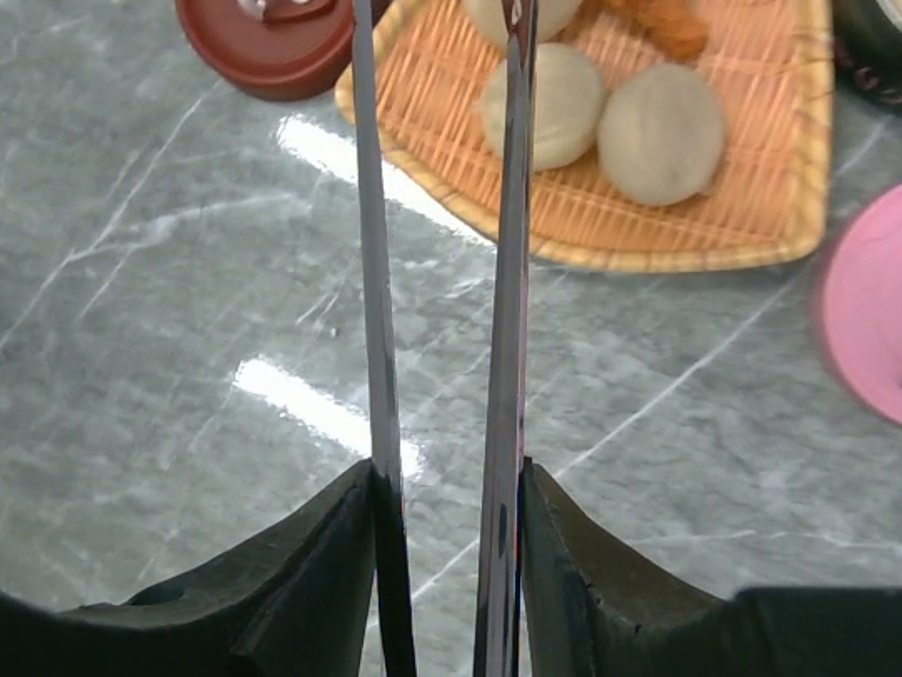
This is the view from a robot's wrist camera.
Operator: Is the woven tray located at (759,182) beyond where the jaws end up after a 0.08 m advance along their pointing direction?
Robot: yes
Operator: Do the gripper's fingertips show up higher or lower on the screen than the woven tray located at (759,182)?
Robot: lower
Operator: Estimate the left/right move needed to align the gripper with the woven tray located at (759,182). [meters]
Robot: 0.135 m right
